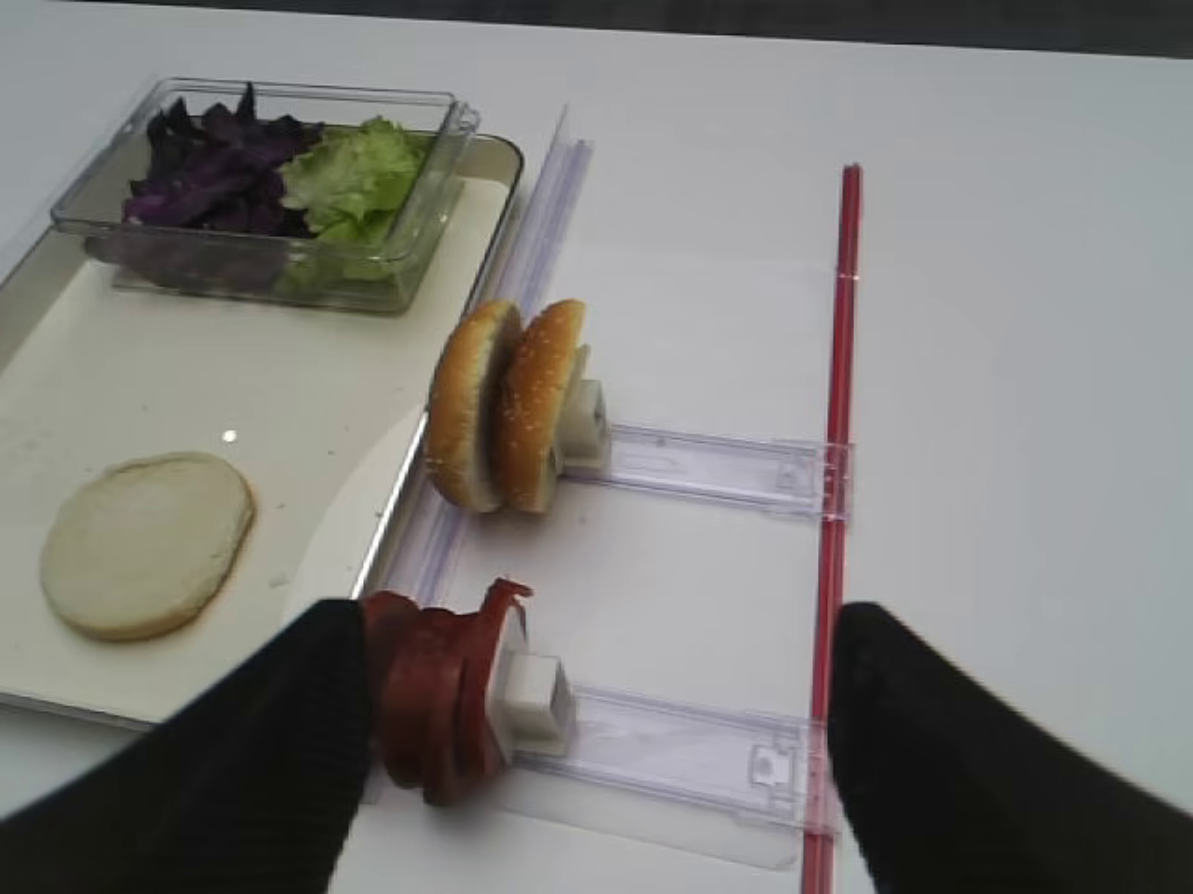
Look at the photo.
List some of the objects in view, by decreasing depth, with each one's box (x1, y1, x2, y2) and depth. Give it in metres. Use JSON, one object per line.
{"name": "purple lettuce", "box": [123, 84, 321, 238], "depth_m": 0.525}
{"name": "green lettuce", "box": [280, 117, 425, 291], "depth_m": 0.497}
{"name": "clear plastic container", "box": [52, 78, 479, 313], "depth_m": 0.461}
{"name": "white tray", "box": [0, 138, 522, 723], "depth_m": 0.445}
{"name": "white plastic block", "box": [557, 380, 611, 469], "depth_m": 0.395}
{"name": "round beige patty", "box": [41, 453, 254, 641], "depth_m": 0.387}
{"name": "red strip", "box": [802, 164, 861, 894], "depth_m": 0.308}
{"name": "white plastic block", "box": [501, 654, 574, 754], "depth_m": 0.307}

